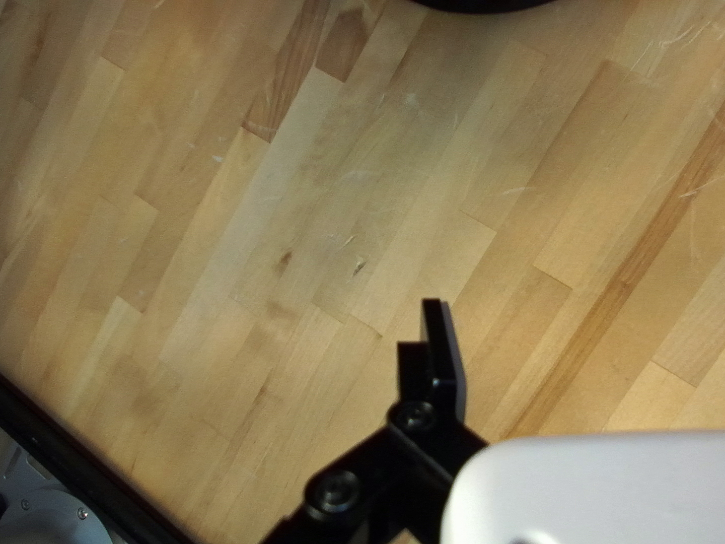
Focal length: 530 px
For this image, is the spot at x=516, y=412 less than 20 in away from the camera?
(a) Yes (b) No
a
Q: distance between the spot at x=527, y=513 and the spot at x=516, y=412?
(a) 10.7 in (b) 6.7 in
a
Estimate depth: the spot at x=279, y=474.
(a) 24.9 in (b) 14.6 in (c) 8.6 in
b
